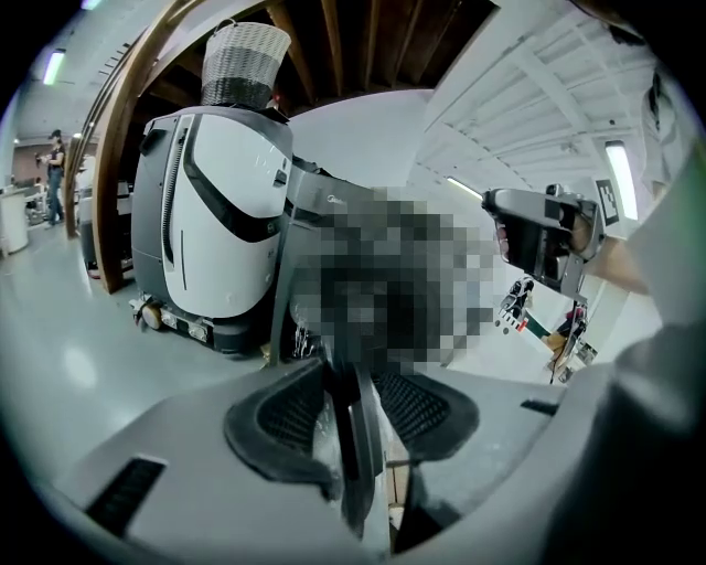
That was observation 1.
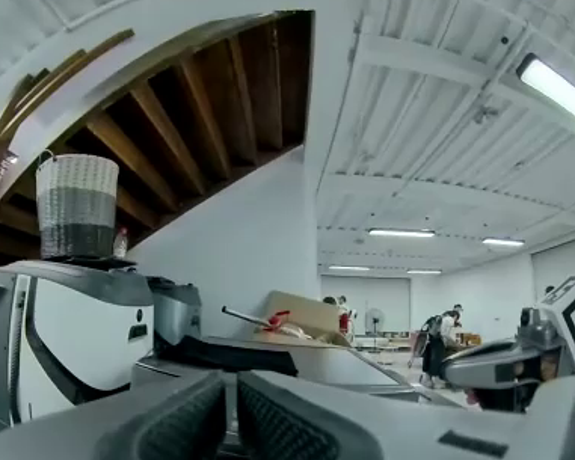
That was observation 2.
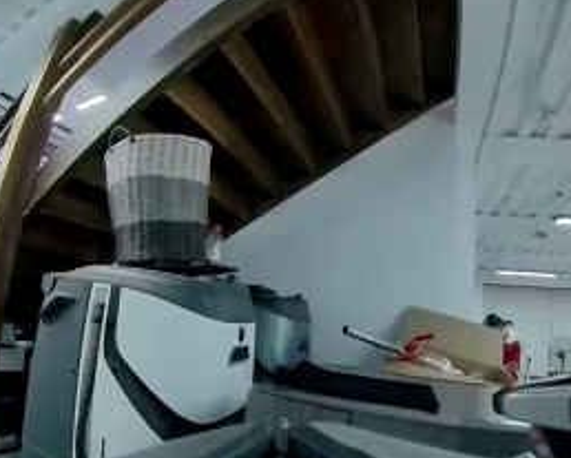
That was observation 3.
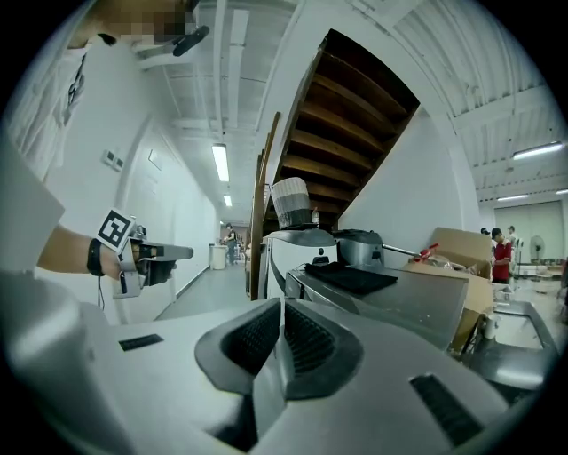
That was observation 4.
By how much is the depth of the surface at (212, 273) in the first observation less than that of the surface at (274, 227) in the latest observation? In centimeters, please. 160.3
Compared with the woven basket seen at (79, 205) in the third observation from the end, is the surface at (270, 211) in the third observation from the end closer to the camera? no
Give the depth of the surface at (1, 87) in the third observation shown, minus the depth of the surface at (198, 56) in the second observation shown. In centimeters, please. 99.8
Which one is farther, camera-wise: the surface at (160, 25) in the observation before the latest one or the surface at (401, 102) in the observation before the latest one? surface at (401, 102) in the observation before the latest one
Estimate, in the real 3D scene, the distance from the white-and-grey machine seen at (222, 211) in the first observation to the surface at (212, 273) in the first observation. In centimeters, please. 23.6
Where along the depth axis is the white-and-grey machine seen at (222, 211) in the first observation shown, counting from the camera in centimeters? 46.9
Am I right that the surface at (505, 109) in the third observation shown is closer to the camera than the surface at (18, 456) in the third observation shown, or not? no
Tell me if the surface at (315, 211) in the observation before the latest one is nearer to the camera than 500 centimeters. yes
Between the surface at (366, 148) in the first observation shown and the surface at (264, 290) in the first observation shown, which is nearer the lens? surface at (264, 290) in the first observation shown
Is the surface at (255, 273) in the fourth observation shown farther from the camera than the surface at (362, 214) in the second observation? no
